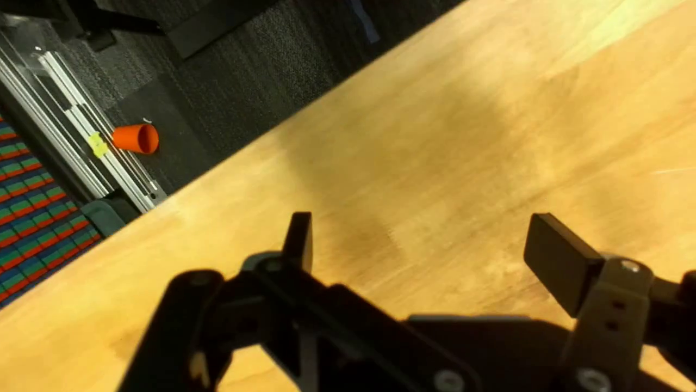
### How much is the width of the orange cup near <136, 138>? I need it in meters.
approx. 0.078 meters

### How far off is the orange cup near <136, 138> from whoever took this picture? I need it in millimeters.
approx. 1121 millimeters

